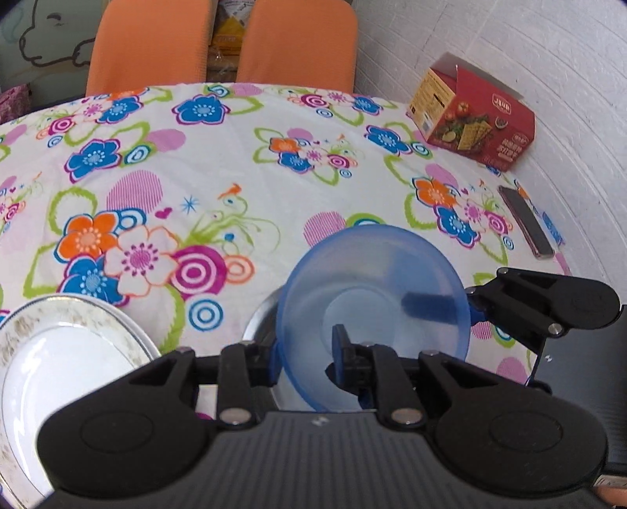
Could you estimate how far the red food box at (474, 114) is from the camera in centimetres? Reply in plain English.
The distance between the lens and the red food box at (474, 114) is 41.6 centimetres.
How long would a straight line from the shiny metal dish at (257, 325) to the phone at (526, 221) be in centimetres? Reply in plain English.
The distance from the shiny metal dish at (257, 325) to the phone at (526, 221) is 50.3 centimetres.
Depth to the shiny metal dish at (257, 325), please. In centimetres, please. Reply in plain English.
From the viewpoint of this photo, the shiny metal dish at (257, 325) is 18.6 centimetres away.
